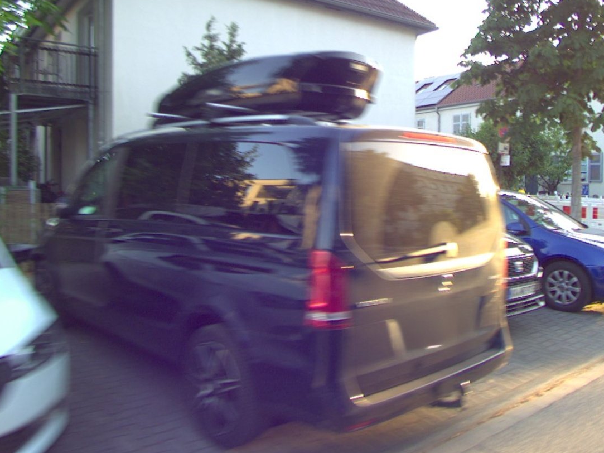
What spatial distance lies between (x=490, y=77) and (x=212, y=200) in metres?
8.06

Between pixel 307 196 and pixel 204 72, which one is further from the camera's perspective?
pixel 204 72

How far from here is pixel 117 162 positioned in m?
4.58

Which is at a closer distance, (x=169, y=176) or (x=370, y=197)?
(x=370, y=197)

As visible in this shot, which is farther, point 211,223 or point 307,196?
point 211,223

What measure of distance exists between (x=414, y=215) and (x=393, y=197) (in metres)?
0.15

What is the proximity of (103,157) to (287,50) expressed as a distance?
2162mm

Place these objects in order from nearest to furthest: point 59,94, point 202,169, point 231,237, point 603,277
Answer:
point 231,237, point 202,169, point 603,277, point 59,94

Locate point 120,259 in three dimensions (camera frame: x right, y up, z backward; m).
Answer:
(-1.36, -0.24, -4.20)

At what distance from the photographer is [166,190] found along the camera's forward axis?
375 centimetres

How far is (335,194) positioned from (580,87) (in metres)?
7.83

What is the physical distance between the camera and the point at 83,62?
38.5 ft

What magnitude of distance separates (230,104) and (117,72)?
836cm

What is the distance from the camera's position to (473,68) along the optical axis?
9959mm

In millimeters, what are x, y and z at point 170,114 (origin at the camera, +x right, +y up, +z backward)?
(-1073, 879, -4494)

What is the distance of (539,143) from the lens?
1674 cm

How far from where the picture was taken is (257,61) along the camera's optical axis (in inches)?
153

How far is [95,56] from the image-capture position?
39.4 feet

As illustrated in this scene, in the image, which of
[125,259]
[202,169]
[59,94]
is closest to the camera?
[202,169]

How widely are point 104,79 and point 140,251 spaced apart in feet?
28.6

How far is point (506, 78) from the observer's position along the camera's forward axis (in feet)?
33.7

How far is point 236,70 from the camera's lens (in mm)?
4081

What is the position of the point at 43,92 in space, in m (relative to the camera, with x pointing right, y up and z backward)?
(-5.32, 2.65, -11.36)
